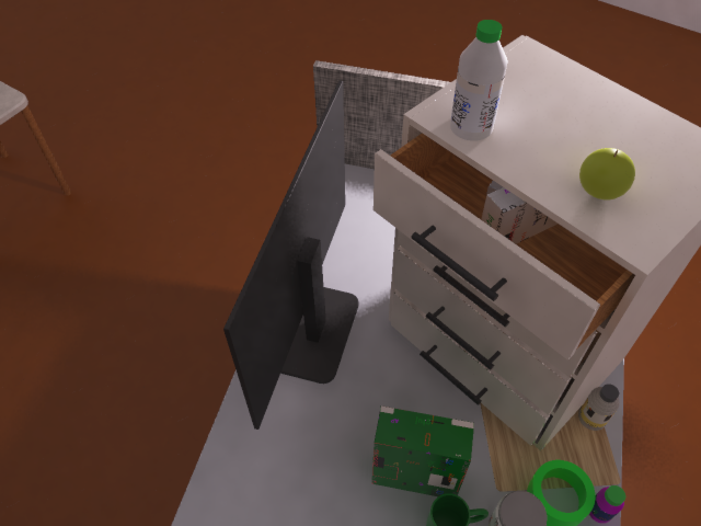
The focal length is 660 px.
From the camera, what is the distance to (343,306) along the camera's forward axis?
139.7cm

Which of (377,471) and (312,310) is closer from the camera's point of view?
(377,471)

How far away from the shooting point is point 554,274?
0.787m

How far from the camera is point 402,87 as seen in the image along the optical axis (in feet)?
4.702

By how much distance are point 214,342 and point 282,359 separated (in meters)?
1.035

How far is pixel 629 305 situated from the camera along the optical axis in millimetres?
820

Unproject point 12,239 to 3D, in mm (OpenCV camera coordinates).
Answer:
(-1253, -87, 2436)

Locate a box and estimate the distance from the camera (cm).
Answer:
(421, 452), 101.7 cm

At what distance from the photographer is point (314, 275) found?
117.9 cm

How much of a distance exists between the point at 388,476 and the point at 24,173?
7.106 ft

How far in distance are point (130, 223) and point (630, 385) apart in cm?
183.8

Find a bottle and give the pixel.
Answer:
(599,407)

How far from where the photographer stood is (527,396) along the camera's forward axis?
3.649ft

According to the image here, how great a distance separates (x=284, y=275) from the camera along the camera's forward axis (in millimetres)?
1078

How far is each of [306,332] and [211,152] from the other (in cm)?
157.7

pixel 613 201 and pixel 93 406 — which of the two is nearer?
pixel 613 201

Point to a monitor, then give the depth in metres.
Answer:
(296,279), 1.163 metres

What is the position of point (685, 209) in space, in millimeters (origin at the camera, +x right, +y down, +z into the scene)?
(423, -67, 830)

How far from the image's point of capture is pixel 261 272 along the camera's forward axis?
3.123 ft

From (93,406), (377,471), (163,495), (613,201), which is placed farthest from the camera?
(93,406)
